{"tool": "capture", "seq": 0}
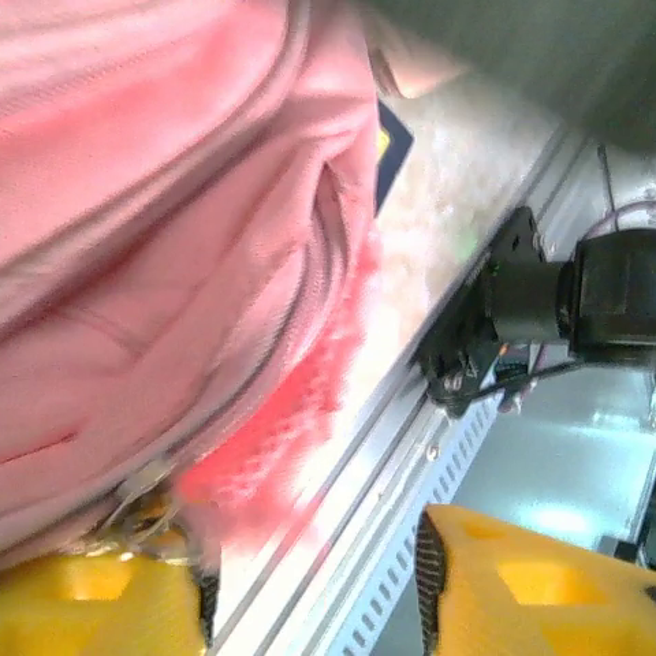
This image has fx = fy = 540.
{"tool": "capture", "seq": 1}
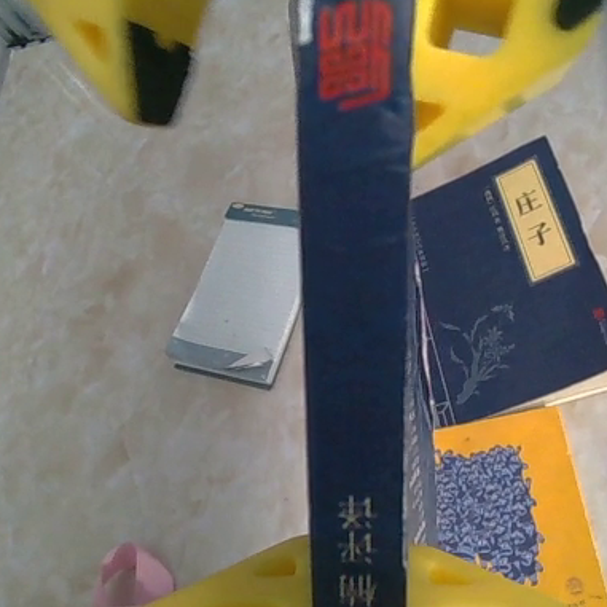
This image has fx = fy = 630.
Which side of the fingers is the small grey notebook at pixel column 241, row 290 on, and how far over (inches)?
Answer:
Left: 3.9 in.
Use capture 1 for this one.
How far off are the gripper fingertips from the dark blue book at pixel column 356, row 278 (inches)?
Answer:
2.3 in.
